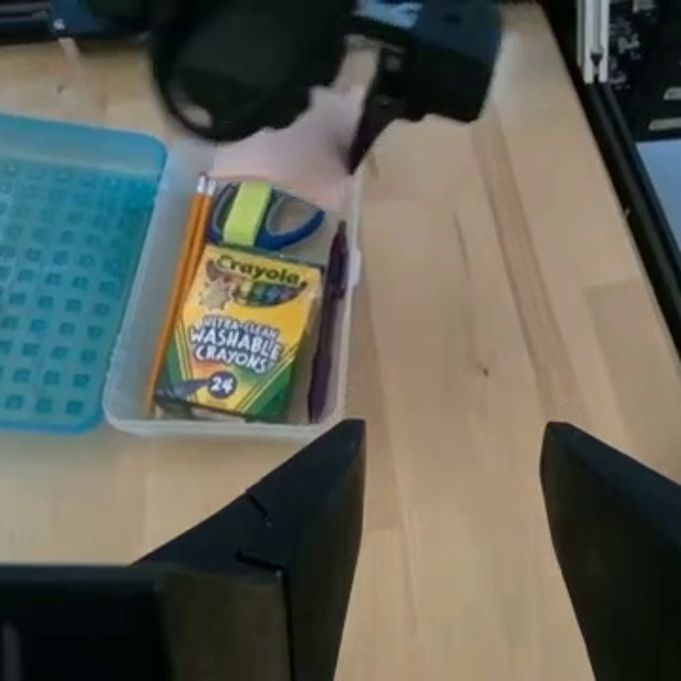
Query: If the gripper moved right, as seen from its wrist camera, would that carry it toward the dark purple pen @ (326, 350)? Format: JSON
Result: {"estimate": "no"}
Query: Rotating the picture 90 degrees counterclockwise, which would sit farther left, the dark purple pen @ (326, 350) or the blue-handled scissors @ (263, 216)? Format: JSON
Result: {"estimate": "the blue-handled scissors"}
